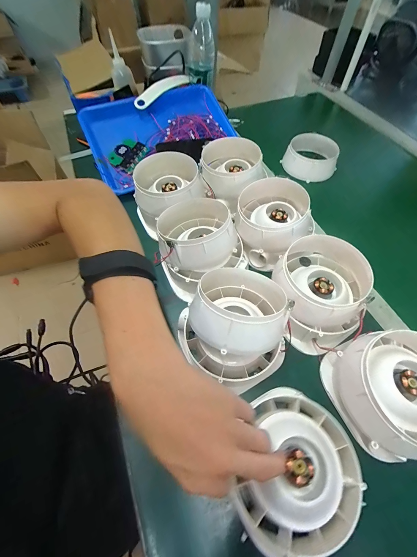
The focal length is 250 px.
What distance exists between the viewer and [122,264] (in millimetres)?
223

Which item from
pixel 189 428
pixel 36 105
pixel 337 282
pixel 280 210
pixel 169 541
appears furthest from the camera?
pixel 36 105

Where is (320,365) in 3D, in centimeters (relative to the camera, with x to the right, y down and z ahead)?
(15.9, 12.2, 35.1)

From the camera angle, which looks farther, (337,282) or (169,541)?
(337,282)

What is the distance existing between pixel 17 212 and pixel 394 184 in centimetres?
116.8

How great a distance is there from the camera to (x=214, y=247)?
35.4cm

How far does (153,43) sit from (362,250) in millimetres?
1030

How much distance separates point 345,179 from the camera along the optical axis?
981 millimetres

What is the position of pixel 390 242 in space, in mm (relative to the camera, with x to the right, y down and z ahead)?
(729, -147, 970)

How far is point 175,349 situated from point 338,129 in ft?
3.432

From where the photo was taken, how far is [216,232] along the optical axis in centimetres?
34.5

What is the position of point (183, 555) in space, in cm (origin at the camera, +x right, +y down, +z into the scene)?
(-2.5, 28.2, 26.5)

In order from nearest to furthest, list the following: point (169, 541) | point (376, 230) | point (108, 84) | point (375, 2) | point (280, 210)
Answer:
point (169, 541), point (280, 210), point (375, 2), point (108, 84), point (376, 230)

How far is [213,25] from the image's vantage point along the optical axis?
0.571 metres

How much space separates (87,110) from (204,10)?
34.4cm

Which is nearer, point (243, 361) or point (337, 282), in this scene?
point (243, 361)

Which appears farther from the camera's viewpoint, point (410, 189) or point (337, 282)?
point (410, 189)

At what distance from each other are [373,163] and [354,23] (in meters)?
0.434

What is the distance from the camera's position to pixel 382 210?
0.981m

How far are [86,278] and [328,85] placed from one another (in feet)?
3.404

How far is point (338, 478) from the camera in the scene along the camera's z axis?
0.252 m

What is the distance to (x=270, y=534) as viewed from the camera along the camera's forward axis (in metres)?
0.266

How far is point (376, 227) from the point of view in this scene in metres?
1.004
